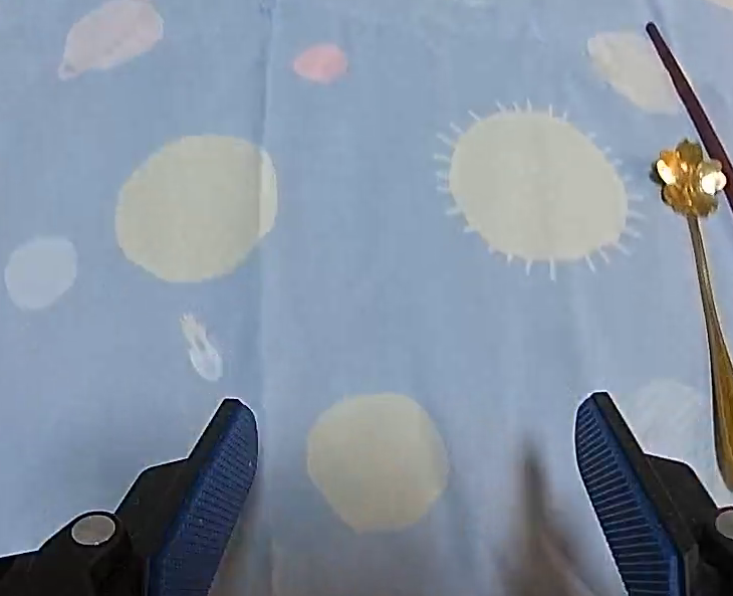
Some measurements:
> For this image, is point column 695, row 119 less than 0.4 metres away from the camera? True or false?
true
> How far is point column 695, row 119 away from point column 247, row 467? Use a full sentence.
As the crow flies, point column 695, row 119 to point column 247, row 467 is 0.205 metres.
> Give me the depth of point column 494, row 495. Use a full sentence.
Point column 494, row 495 lies at roughly 0.143 metres from the camera.
> From where the camera stands, is point column 247, row 467 or point column 111, row 549 closer? Use a full sentence.
Between point column 247, row 467 and point column 111, row 549, the one closer to the camera is point column 111, row 549.
